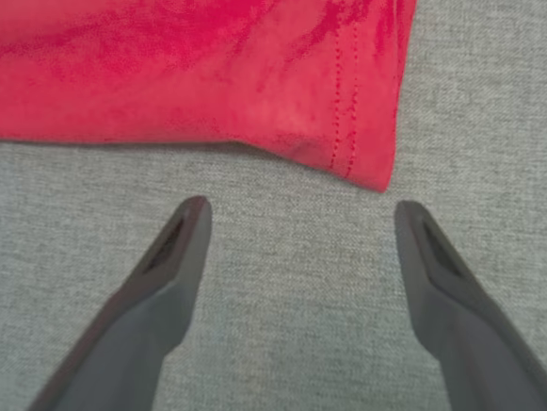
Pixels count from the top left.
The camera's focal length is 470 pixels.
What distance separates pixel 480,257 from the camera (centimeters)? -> 13.6 cm
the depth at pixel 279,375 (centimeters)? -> 14.4 cm
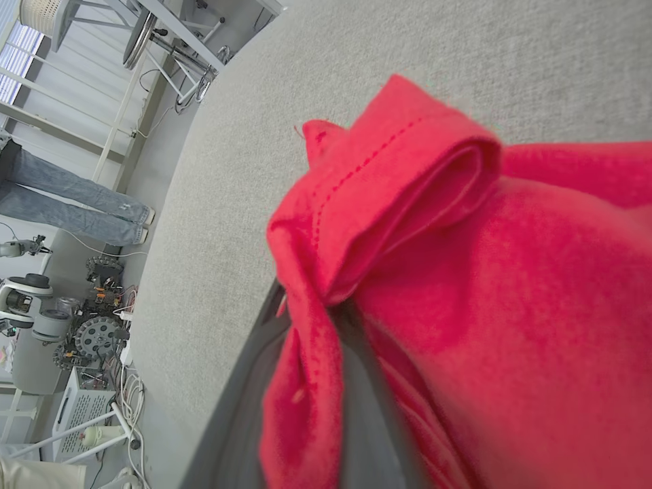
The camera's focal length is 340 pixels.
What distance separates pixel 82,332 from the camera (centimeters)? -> 186.1 cm
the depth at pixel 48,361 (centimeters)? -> 185.0 cm
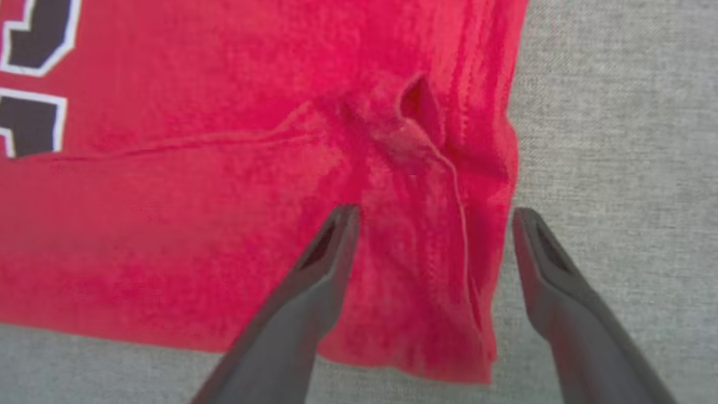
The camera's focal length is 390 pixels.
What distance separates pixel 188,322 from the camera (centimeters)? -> 13.7 cm
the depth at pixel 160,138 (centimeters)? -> 13.2 cm
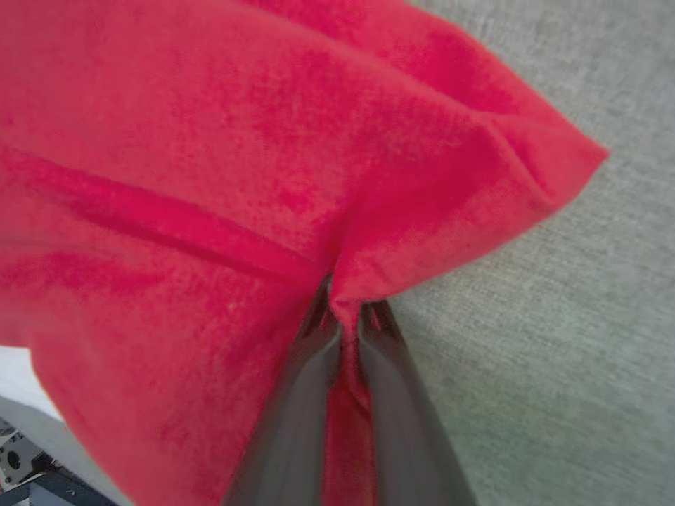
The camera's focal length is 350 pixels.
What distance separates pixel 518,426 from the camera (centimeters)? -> 9.0 cm
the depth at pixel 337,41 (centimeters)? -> 8.2 cm
